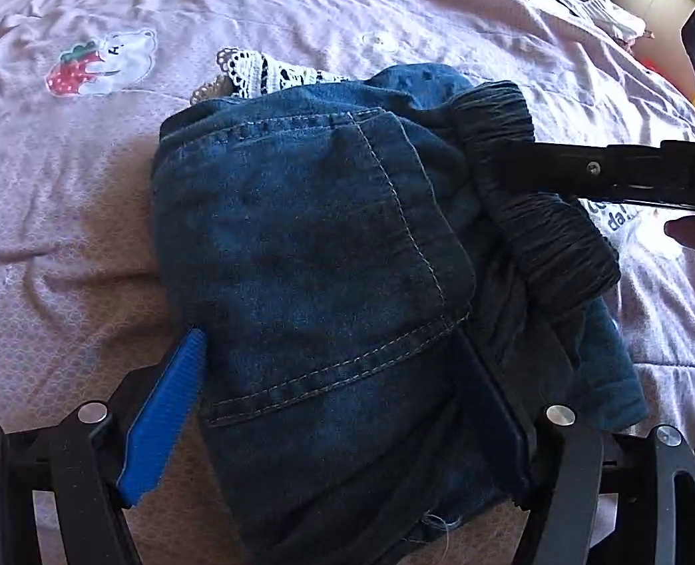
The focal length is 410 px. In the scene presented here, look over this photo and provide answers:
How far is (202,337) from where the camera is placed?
0.365 ft

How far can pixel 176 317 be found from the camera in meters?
0.12

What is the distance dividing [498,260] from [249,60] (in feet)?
0.44

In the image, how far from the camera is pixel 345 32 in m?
0.29

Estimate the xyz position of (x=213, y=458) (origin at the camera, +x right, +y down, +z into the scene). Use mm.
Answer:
(-38, 53, 108)

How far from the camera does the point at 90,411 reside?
0.07 meters

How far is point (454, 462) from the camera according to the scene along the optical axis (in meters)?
0.11

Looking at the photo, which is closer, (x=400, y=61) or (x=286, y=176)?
(x=286, y=176)

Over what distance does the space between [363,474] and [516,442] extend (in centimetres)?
4.8

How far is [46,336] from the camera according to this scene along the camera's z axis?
0.13 meters

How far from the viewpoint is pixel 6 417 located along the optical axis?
0.12 metres

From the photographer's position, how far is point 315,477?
102 millimetres

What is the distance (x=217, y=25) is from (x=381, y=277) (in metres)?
0.27

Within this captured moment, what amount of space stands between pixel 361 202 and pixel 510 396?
7.1 centimetres

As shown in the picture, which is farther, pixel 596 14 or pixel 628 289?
pixel 596 14

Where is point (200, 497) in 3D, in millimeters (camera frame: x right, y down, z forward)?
(-50, 78, 125)

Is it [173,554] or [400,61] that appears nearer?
[173,554]

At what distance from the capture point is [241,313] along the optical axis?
4.51 inches

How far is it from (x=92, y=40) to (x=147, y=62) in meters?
0.07

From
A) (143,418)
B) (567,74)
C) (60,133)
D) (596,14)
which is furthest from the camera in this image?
(596,14)

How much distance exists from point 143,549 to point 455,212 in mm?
162

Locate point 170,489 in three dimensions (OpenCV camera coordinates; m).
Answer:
(-0.061, 0.076, 0.124)

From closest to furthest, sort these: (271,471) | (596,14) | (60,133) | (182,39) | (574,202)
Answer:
(271,471) → (574,202) → (60,133) → (182,39) → (596,14)
